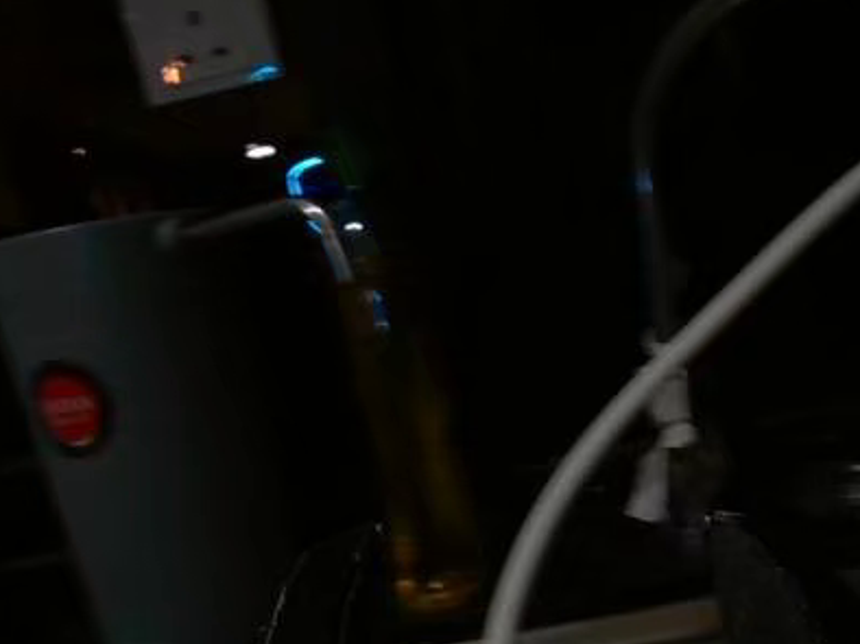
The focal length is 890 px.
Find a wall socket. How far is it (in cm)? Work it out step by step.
Location: (195, 9)
Edge pixels: (129, 35), (265, 3)
Span in pixels = √((265 - 129)² + (35 - 3)²) = 140 px
Physical span ≈ 8.4 cm
Depth = focal length × physical span / span in pixels = 890 × 8.4 / 140 = 53.4 cm
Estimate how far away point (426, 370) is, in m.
0.49
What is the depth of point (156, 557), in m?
0.44
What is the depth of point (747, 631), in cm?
9.2
